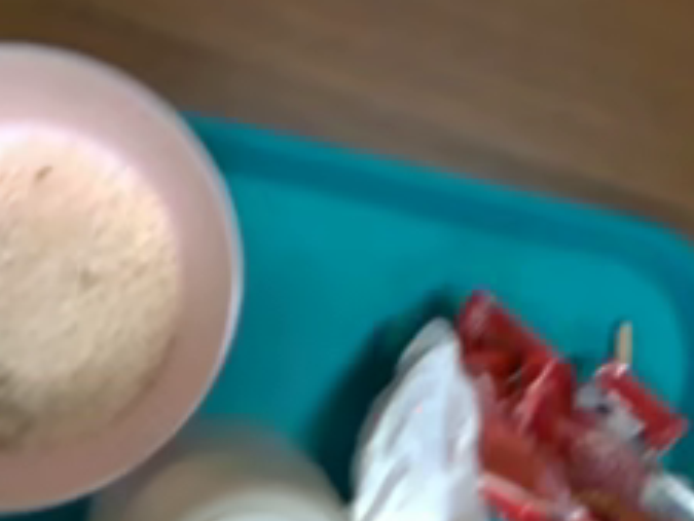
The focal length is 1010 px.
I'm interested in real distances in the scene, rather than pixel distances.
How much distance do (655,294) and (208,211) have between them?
162mm

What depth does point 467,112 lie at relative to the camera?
1.131 feet

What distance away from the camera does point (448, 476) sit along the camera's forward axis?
0.931 feet

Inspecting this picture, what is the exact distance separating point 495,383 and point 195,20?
0.150 meters

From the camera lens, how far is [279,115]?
1.079 feet

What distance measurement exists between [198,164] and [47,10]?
78mm

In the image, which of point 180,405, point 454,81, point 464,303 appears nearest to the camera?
point 180,405

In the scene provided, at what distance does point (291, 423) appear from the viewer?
0.323 meters

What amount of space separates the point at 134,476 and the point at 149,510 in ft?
0.089

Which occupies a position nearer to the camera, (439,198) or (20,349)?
(20,349)

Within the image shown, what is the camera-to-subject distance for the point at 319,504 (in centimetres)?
24.1

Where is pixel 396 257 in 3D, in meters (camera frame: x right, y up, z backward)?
(0.017, 0.001, -0.333)

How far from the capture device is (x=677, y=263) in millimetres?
344

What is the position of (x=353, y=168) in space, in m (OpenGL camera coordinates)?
(0.002, 0.030, -0.319)

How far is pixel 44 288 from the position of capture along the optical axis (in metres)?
0.303

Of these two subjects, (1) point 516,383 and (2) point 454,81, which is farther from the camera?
(2) point 454,81

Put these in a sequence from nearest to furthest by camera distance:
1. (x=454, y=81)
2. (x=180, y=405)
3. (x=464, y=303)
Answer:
(x=180, y=405)
(x=464, y=303)
(x=454, y=81)

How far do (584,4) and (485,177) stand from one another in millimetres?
75

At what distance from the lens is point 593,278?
0.347 m

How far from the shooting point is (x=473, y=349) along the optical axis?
305mm

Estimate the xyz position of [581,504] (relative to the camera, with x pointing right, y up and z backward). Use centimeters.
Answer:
(6.9, -7.1, -29.3)

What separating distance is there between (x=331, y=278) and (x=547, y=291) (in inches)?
2.98

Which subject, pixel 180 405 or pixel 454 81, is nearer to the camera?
pixel 180 405
